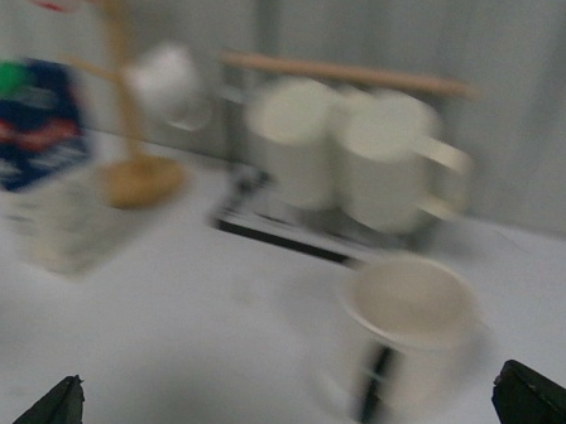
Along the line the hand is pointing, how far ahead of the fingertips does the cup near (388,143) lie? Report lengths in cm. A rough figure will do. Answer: 32 cm
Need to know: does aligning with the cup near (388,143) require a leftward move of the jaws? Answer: No
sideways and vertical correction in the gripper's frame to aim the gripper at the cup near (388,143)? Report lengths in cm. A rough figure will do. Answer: 12 cm right; 5 cm down
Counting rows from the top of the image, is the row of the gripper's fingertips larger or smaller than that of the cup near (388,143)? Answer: Larger
